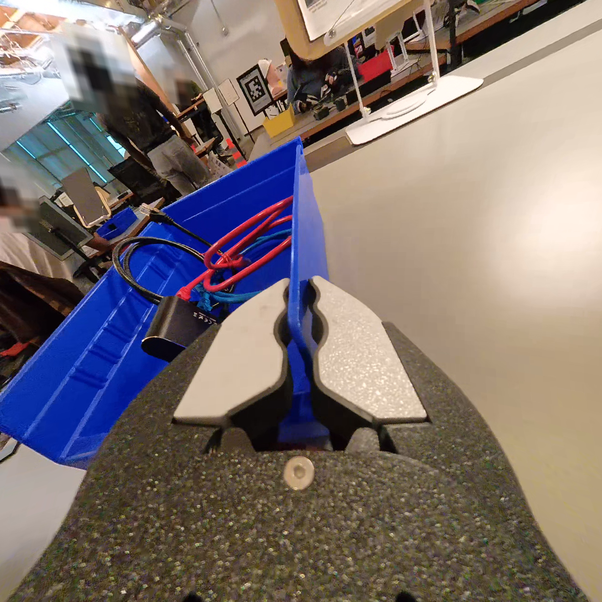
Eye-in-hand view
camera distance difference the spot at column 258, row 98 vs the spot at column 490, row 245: 2.194 meters
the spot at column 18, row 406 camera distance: 0.166 meters
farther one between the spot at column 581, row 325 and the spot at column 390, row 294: the spot at column 390, row 294
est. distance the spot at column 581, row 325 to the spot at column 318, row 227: 0.204 meters
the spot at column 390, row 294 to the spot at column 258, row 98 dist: 2.946 meters
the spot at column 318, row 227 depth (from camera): 0.261 meters
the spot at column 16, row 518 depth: 0.228 meters
